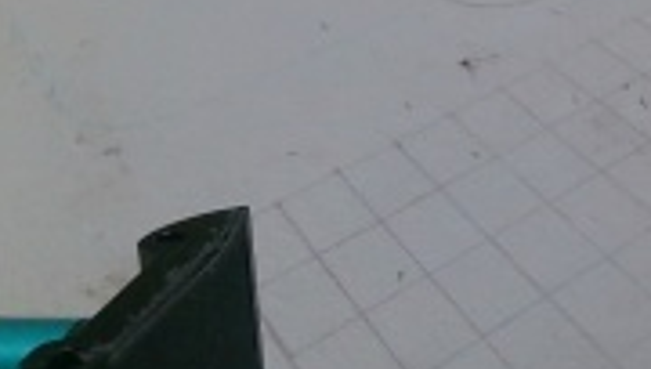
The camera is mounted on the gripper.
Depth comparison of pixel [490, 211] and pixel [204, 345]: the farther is pixel [490, 211].
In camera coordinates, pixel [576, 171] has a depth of 8.4 in.
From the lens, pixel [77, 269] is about 8.8 in away.
